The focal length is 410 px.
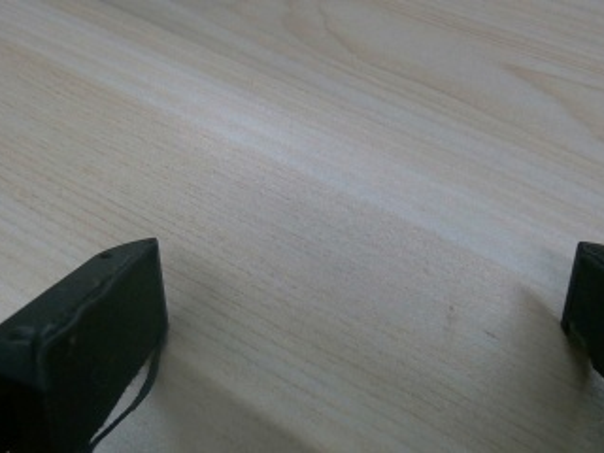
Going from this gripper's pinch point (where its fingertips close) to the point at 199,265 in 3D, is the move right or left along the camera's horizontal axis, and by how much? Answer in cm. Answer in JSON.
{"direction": "left", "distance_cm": 4.1}

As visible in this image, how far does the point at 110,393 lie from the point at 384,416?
2.13 inches

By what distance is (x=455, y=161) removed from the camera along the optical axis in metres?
0.116

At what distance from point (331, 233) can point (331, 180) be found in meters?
0.016

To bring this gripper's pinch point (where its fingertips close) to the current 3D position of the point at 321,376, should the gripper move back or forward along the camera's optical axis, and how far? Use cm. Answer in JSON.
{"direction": "back", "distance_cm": 2.0}

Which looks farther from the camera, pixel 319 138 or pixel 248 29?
pixel 248 29

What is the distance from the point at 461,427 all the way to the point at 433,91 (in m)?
0.097

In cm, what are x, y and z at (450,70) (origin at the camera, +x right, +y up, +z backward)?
(4.9, 5.2, -13.2)

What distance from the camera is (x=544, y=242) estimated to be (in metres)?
0.103

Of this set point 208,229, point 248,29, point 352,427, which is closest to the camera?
point 352,427

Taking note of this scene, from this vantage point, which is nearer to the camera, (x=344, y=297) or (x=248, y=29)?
(x=344, y=297)

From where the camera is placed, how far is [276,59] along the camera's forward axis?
0.454ft

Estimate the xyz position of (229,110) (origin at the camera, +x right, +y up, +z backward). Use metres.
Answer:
(-0.022, 0.036, -0.129)

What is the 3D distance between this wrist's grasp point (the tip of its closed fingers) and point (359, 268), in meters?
0.010

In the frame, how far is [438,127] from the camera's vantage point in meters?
0.122

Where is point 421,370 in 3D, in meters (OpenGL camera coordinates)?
(0.027, -0.032, -0.091)

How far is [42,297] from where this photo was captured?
63 mm

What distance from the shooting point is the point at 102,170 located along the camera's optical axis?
121 millimetres

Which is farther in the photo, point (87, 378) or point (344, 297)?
point (344, 297)

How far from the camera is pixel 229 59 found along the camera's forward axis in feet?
0.457

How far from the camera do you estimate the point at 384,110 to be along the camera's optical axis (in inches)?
4.96

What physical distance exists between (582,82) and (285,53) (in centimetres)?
9.8

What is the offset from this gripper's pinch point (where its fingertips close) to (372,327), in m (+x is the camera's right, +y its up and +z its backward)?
(0.001, -0.017, 0.016)

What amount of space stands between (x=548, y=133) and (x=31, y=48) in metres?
0.173

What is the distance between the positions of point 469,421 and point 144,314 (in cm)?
7.0

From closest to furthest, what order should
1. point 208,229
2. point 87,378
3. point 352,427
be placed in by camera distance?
point 87,378, point 352,427, point 208,229

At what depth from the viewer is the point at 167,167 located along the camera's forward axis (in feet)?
0.395
